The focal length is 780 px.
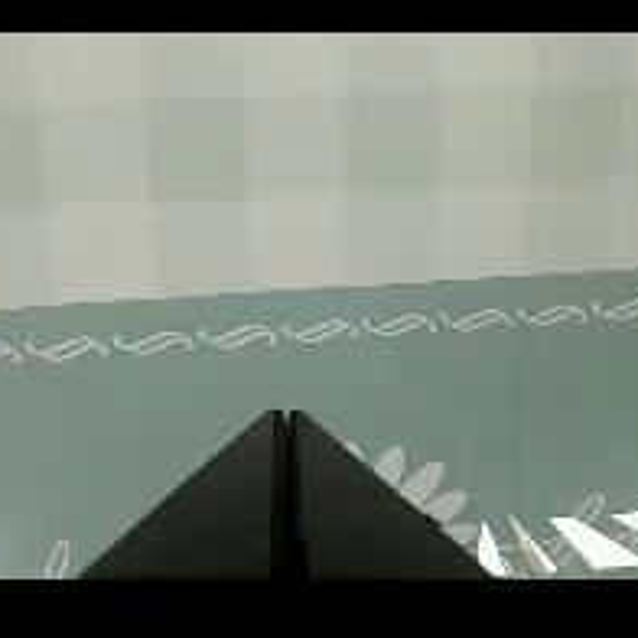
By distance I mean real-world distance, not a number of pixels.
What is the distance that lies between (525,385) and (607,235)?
7.6 centimetres

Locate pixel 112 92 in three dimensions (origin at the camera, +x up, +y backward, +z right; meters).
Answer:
(0.086, -0.296, -0.079)

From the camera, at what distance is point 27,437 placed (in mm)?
326

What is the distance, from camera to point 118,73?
29.5 centimetres

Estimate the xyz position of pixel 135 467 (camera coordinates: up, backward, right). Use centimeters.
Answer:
(-6.4, -33.8, -8.0)

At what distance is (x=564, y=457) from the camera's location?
1.228 feet

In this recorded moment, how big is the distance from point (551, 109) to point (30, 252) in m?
0.220

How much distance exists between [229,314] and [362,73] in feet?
0.366

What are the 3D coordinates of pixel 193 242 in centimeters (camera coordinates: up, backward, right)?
(3.1, -31.7, -5.1)

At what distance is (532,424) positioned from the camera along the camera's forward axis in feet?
1.203

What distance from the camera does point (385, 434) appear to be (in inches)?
13.97

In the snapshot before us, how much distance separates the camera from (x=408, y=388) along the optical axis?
0.351 metres

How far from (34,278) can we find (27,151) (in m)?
0.049

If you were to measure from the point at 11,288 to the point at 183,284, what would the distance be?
68 millimetres

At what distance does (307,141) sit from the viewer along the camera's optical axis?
314 millimetres

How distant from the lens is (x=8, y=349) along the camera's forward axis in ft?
1.028

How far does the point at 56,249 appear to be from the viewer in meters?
0.307
